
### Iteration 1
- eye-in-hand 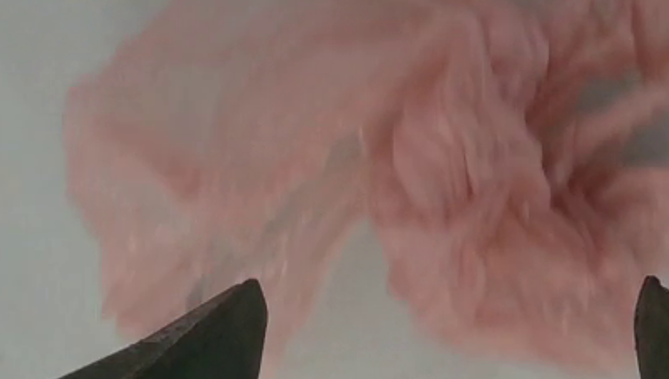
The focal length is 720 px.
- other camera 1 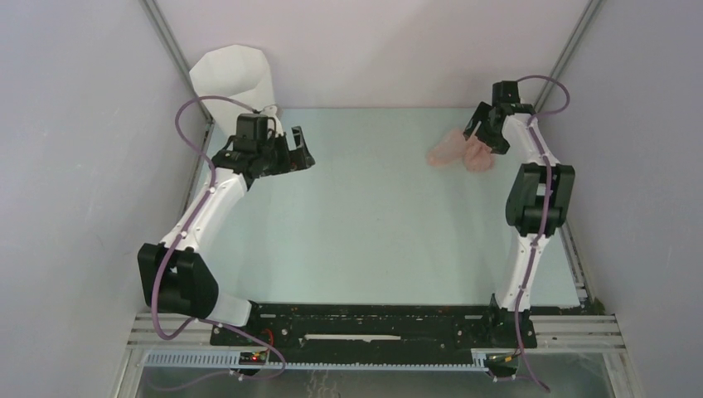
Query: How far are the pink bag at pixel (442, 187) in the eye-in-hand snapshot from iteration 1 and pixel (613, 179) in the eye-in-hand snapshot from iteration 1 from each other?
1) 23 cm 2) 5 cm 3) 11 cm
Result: 2) 5 cm
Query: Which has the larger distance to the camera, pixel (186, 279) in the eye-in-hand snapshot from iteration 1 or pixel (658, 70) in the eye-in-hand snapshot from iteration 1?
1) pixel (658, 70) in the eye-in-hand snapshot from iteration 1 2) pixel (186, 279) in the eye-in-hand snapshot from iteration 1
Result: 2) pixel (186, 279) in the eye-in-hand snapshot from iteration 1

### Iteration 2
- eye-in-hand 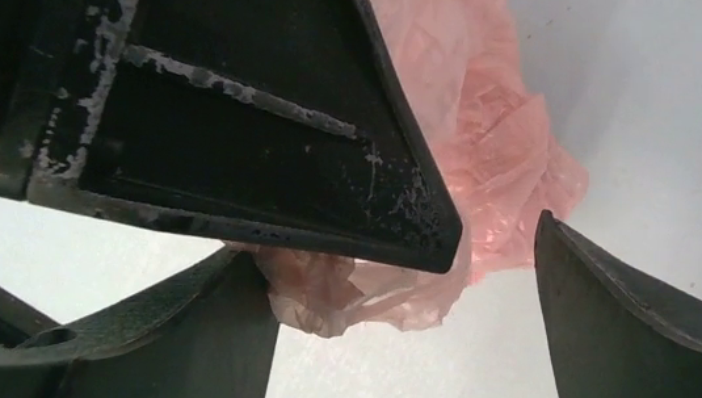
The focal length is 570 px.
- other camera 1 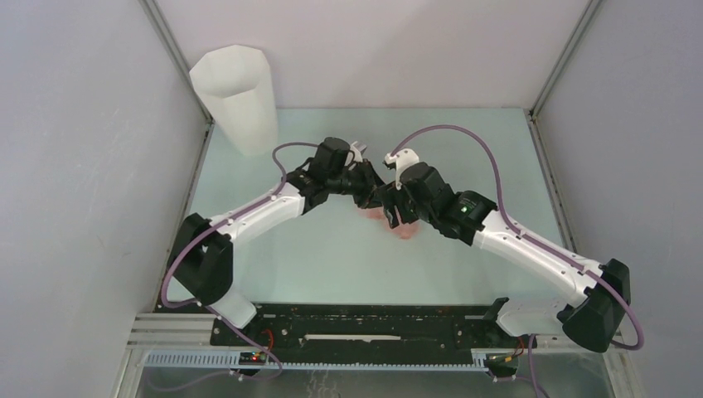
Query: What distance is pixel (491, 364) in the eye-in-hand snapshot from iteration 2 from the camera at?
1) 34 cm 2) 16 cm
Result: 1) 34 cm
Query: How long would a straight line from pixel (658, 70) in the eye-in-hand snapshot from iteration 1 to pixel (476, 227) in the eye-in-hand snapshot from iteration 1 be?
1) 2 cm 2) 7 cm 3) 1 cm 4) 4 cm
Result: 2) 7 cm
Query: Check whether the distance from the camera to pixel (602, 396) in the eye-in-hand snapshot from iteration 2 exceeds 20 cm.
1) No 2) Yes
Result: 1) No
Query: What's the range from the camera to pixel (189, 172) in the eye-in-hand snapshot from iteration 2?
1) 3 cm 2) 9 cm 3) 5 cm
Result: 2) 9 cm
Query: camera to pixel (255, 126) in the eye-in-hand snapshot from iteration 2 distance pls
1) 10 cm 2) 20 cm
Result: 1) 10 cm
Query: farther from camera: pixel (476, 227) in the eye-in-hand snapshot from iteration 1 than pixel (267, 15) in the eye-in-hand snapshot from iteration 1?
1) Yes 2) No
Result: 2) No
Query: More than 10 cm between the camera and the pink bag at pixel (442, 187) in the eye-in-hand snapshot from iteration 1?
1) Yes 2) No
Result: 1) Yes
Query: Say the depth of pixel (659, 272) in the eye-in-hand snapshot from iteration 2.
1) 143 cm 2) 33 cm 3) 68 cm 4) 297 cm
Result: 2) 33 cm
